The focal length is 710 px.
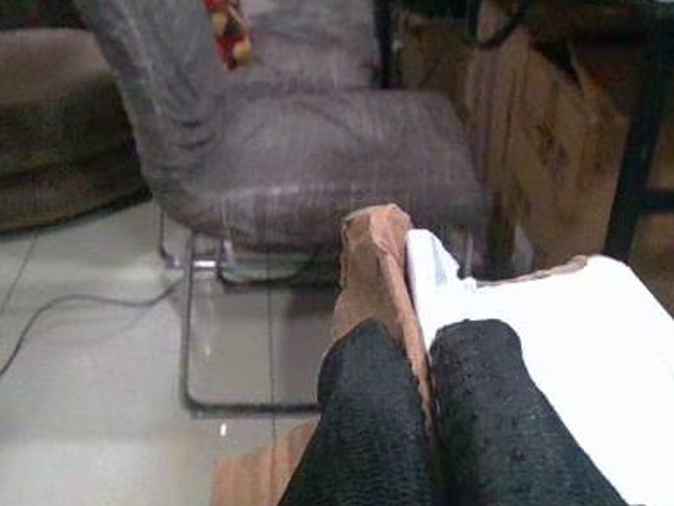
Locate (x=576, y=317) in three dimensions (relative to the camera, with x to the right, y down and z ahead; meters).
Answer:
(0.045, 0.012, 0.129)

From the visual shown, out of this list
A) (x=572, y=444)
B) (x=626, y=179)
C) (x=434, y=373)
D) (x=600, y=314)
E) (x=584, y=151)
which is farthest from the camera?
(x=584, y=151)

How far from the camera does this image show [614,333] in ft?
0.420

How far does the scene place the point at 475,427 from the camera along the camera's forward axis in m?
0.068

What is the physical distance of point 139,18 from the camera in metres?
0.908

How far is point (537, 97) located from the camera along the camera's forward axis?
1124mm

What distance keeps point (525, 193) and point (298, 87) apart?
46.8 cm

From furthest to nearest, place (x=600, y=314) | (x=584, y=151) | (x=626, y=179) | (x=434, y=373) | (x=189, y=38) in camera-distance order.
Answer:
(x=189, y=38) > (x=584, y=151) > (x=626, y=179) > (x=600, y=314) > (x=434, y=373)

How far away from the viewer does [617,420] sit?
0.347ft

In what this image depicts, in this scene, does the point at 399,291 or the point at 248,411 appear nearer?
the point at 399,291

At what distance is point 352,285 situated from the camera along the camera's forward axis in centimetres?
12.0

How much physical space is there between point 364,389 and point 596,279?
0.089 m

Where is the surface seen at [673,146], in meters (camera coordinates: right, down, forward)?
(0.397, -0.126, 0.818)

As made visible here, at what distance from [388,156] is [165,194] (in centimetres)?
32.3

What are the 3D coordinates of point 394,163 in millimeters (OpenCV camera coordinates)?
(84, -127, 1019)

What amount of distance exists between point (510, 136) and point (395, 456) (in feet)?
4.203

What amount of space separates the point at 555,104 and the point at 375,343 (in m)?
1.029

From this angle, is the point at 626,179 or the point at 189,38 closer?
the point at 626,179

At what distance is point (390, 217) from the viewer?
0.133 meters

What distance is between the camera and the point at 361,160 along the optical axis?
103.5cm

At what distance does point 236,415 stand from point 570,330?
1119mm

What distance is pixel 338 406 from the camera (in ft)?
0.248

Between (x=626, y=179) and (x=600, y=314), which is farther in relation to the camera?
(x=626, y=179)
